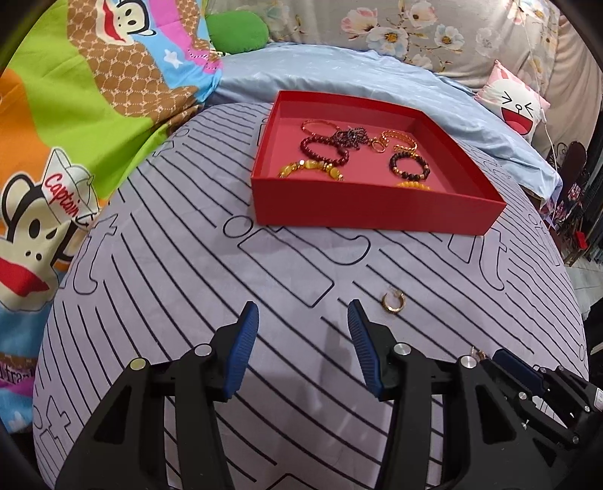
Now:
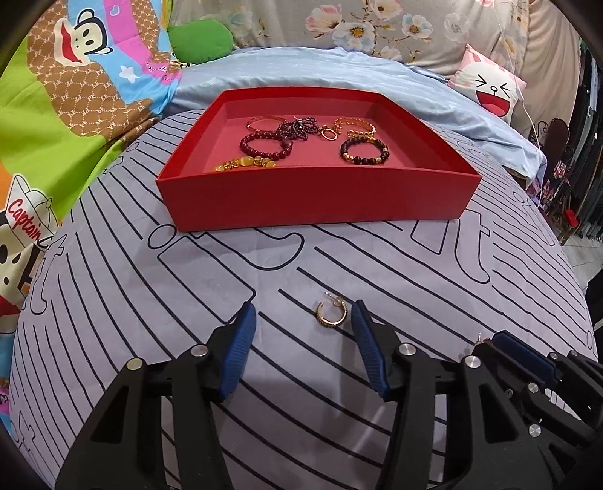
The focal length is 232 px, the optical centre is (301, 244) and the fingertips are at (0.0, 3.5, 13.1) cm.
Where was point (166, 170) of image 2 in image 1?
[257, 168]
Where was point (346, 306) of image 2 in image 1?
[403, 297]
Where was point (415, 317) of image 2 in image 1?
[451, 310]
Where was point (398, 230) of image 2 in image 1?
[438, 240]
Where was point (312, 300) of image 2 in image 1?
[378, 291]
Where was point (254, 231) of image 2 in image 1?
[328, 231]
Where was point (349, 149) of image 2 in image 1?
[397, 163]
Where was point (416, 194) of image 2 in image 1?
[454, 214]
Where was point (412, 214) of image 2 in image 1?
[449, 229]
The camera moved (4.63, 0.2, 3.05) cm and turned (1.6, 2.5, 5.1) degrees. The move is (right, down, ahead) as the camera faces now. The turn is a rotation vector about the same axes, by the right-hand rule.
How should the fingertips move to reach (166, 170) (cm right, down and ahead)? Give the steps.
Match in image 1: (257, 168)
Lens distortion: too large to triangulate
Estimated depth: about 13.1 cm
Right of the camera: about -9.1 cm
Down from the camera: about -5.0 cm
From the fingertips = (right, down, depth) - fingertips = (-9.1, -5.0, 13.1) - (0.0, 3.5, 13.1) = (-9.1, -8.5, 0.0) cm
Is that point where the fingertips would close? no
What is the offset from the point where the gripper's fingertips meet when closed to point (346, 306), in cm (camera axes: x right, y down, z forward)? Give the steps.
Match in image 1: (403, 297)
Lens distortion: too large to triangulate
Estimated depth: about 13.0 cm
Right of the camera = (x - centre x) * depth / focal length = (346 - 301) * 13.0 / 232 = 2.5 cm
Down from the camera = (y - centre y) * depth / focal length = (306 - 244) * 13.0 / 232 = 3.5 cm
From the fingertips = (right, down, depth) - fingertips = (2.5, 3.5, 13.0) - (0.0, 3.5, 13.1) = (2.5, 0.0, -0.1) cm
Is that point where the fingertips would close? maybe
